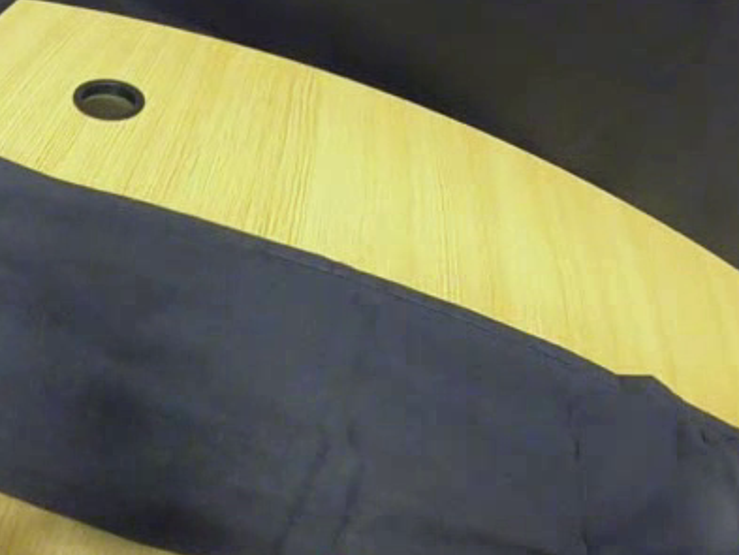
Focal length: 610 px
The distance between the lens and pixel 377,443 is 0.33 m.
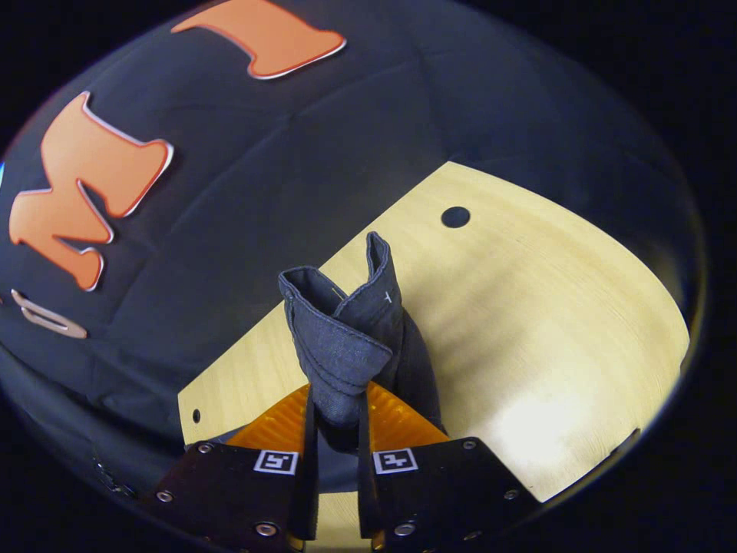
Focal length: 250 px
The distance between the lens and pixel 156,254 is 0.26 m.
